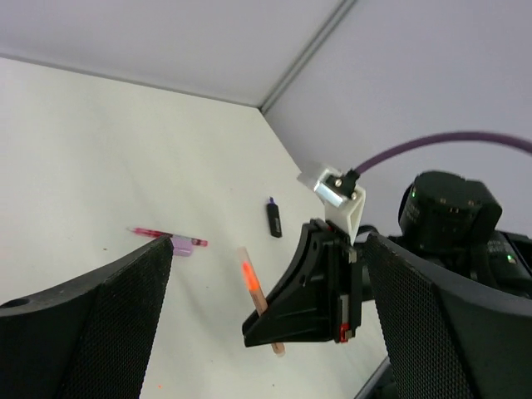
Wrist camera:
A rangefinder aimed at the orange pen at column 250, row 278 accidentally measured the purple cap at column 184, row 248 instead. Is the resulting reading for the orange pen at column 250, row 278 too low or too high?
too high

When laying out callouts, which side of the purple cap at column 184, row 248, left or right, is nearer the gripper?
right

